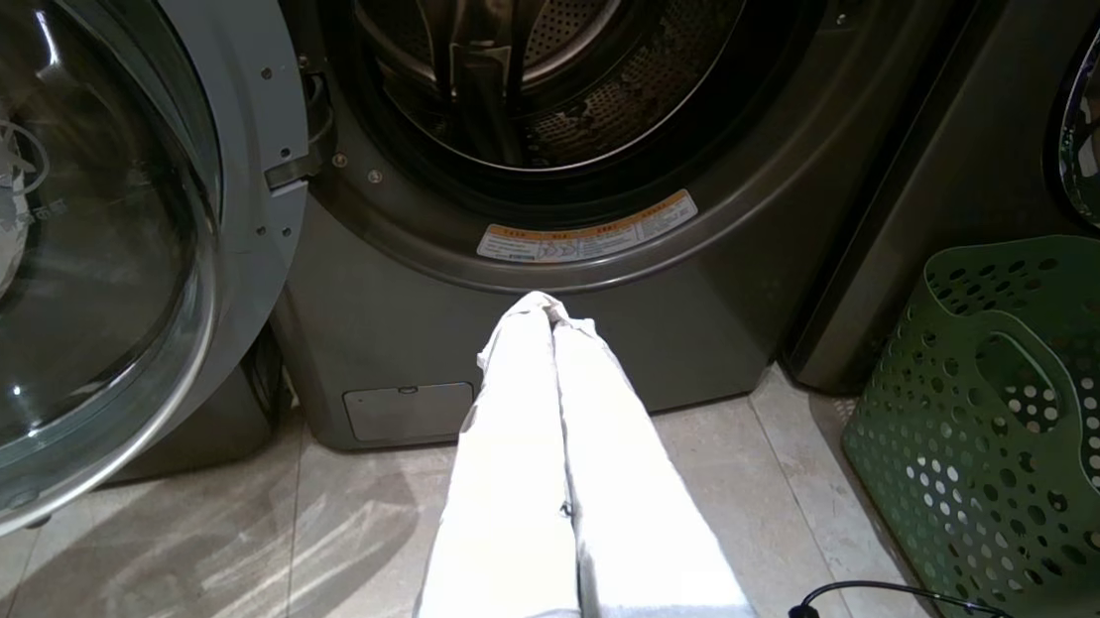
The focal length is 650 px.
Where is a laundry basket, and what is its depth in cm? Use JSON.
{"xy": [982, 434], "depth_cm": 65.2}
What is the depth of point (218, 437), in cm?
88.3
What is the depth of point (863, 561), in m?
0.827
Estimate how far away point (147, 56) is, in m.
0.399
